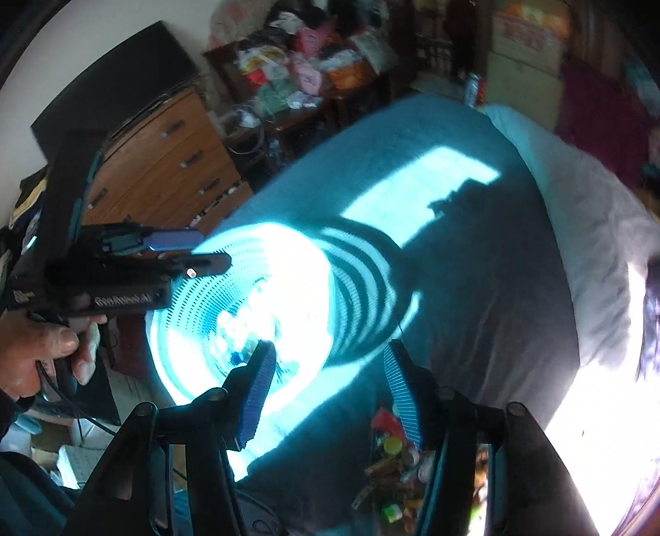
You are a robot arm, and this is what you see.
In this photo, does point [383, 322] lie less than 90 cm from the point the shot was taken from?
Options: Yes | No
Yes
How far from the camera would you say point [532, 387] is?
Options: 33.3 cm | 67.0 cm
33.3 cm
How far from point [291, 222] is point [383, 322]?
Options: 137.7 cm | 85.2 cm | 52.7 cm | 32.6 cm
32.6 cm
